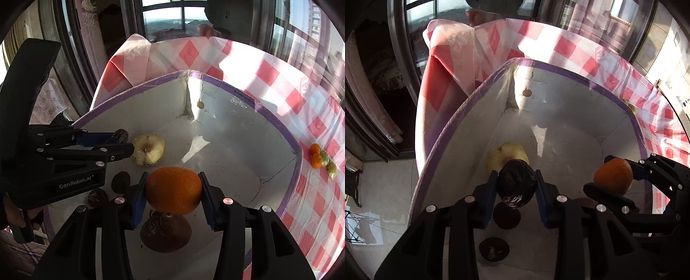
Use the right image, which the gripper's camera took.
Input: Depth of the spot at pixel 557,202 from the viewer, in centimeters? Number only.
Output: 7.3
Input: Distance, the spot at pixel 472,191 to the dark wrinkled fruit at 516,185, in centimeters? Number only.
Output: 11.9
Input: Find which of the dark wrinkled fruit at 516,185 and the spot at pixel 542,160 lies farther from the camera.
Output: spot at pixel 542,160
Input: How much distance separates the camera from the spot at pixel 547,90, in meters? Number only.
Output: 0.230
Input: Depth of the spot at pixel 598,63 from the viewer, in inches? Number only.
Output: 12.4
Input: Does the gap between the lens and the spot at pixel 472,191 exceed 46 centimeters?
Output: No
